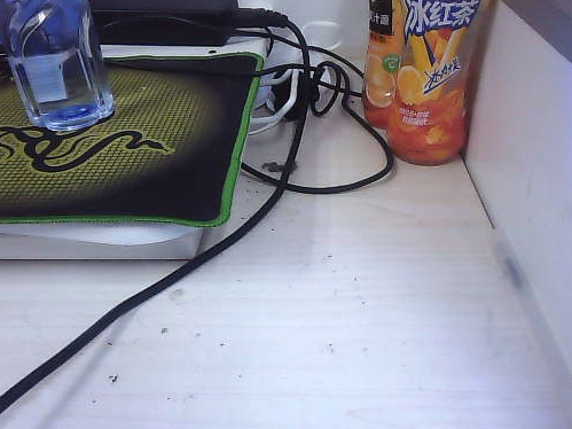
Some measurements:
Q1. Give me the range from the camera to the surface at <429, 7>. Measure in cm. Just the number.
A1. 37.6

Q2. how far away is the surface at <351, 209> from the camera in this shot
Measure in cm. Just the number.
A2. 39.3

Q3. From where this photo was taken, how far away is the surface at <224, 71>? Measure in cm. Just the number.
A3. 43.1

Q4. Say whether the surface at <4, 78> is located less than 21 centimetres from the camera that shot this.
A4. No

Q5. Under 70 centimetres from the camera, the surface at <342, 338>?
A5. Yes

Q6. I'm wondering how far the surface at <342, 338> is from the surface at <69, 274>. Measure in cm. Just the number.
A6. 18.0

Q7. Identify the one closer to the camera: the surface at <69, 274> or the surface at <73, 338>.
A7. surface at <73, 338>

